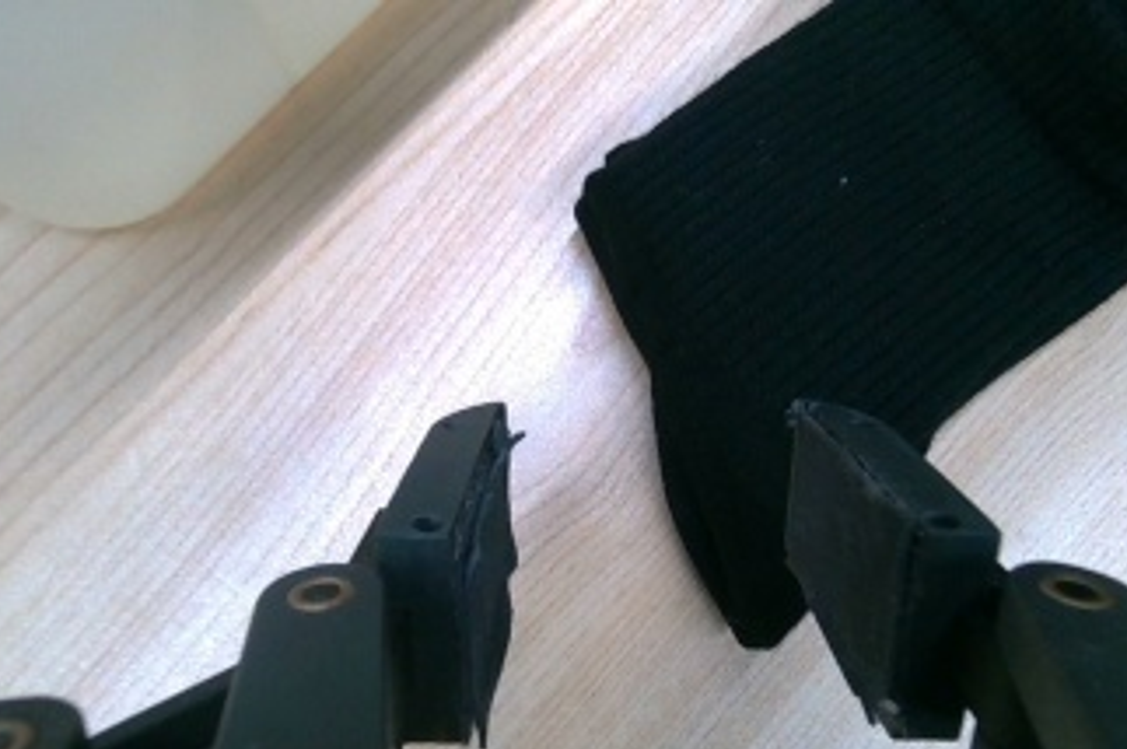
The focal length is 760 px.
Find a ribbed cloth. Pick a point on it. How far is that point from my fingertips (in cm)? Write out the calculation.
Where the fingertips would meet: at (639, 470), depth ≈ 11.4 cm
Ribbed cloth: at (943, 166), depth ≈ 15.8 cm
Forward = object depth - fingertip depth = 15.8 - 11.4 = 4.4 cm
Right of the fingertips ≈ 6.7 cm
Down from the fingertips ≈ -6.1 cm
Total distance = sqrt(forward^2 + right^2 + down^2) = sqrt(4.4^2 + 6.7^2 + (-6.1)^2) = 10.1 cm
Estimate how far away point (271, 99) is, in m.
0.155
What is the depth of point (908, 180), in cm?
15.7
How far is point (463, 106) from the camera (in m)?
0.165
